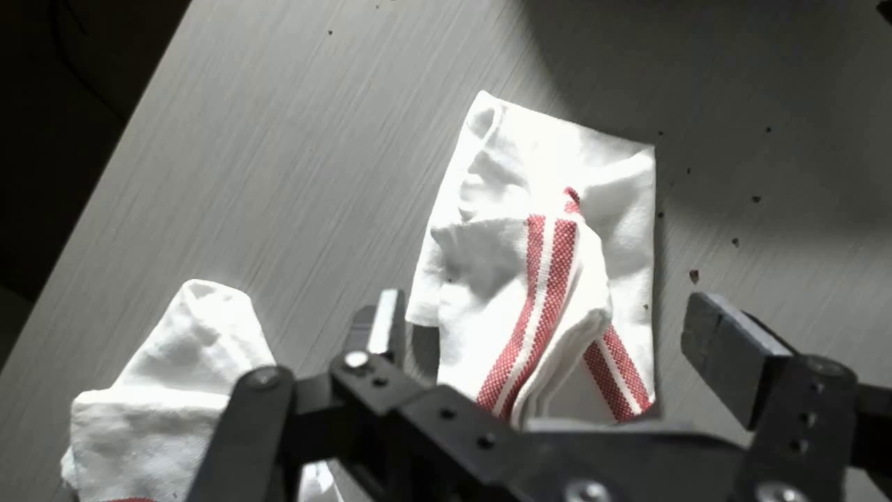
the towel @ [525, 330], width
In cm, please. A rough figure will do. ~14 cm
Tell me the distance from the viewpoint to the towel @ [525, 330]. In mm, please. ~250 mm
